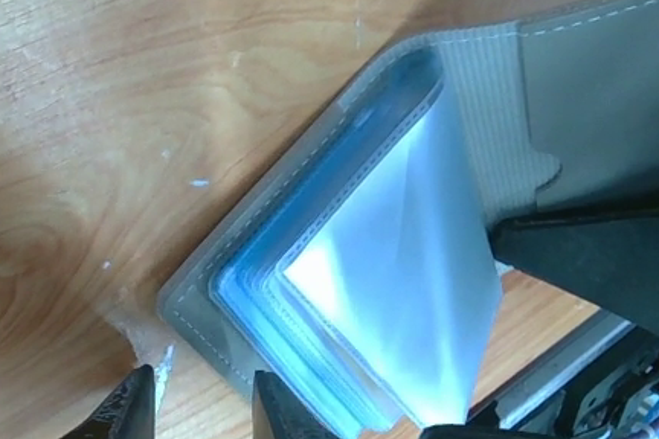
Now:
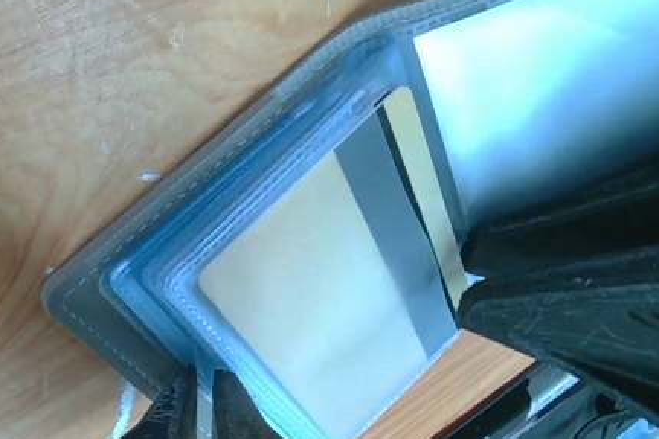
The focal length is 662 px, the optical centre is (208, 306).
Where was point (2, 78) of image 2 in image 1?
[91, 84]
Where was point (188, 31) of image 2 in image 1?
[244, 54]
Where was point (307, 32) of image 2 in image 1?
[339, 62]
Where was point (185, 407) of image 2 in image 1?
on the gripper
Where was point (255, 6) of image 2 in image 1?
[300, 36]
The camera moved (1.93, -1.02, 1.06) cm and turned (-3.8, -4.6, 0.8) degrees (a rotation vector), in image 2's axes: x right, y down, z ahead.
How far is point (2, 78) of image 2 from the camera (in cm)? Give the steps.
Same point in image 1: (91, 84)
Lens distortion: small
With the camera's turn undone = (91, 84) rotated by (3.8, 4.6, -0.8) degrees = (140, 38)
Disparity in x = 140 - 2 = 138 px
Pixels from centre = 140 - 208 = -68 px
Depth = (focal length * move right - pixels from centre * move ahead) / disparity = (662 * 1.93 - (-68) * 1.06) / 138 = (1277.66 - (-72.08)) / 138 = 1349.74 / 138 = 9.8 cm
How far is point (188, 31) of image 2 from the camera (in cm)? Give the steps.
Same point in image 1: (244, 54)
Lens distortion: small
With the camera's turn undone = (244, 54) rotated by (3.8, 4.6, -0.8) degrees = (295, -1)
Disparity in x = 295 - 188 = 107 px
Pixels from centre = 295 - 208 = 87 px
Depth = (focal length * move right - pixels from centre * move ahead) / disparity = (662 * 1.93 - 87 * 1.06) / 107 = (1277.66 - 92.22) / 107 = 1185.44 / 107 = 11.1 cm
